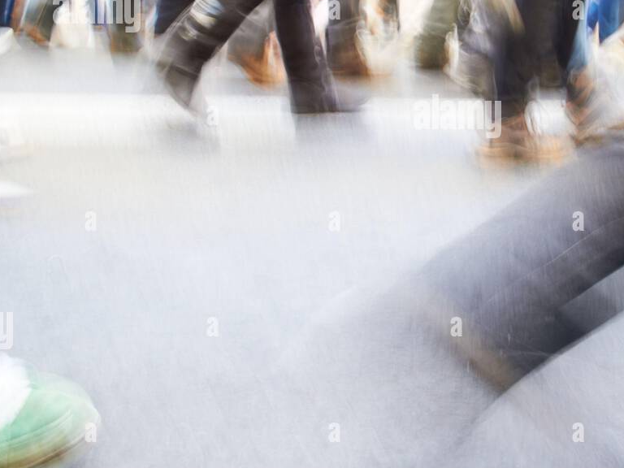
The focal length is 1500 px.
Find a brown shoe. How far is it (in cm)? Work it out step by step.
Location: (521, 143)
Endpoints: (486, 140), (569, 149)
Size in pixels = √((569 − 486)² + (149 − 140)²) = 83 px
Real size ≈ 23.7 cm
Depth = focal length × real size ÷ size in pixels = 1500 × 23.7 ÷ 83 = 428.3 cm
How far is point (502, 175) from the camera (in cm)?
421.1
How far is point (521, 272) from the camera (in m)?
2.543
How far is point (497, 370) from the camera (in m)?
2.530
